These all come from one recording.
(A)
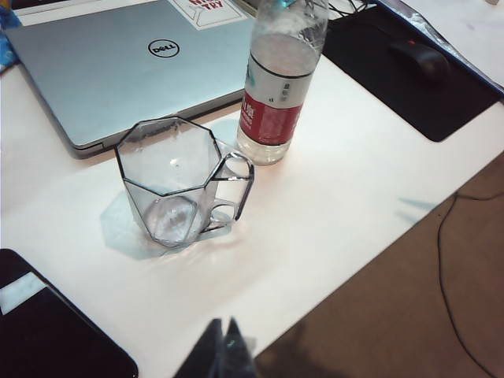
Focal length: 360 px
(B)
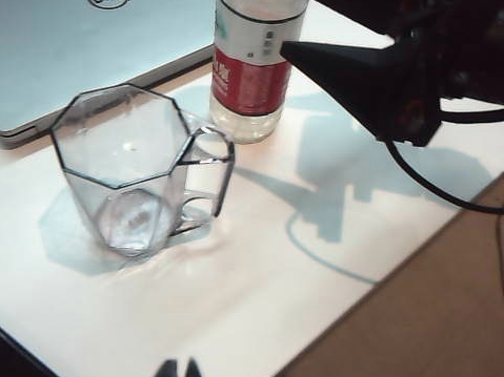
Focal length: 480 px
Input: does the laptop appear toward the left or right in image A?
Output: Left
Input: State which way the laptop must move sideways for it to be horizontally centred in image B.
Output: Right
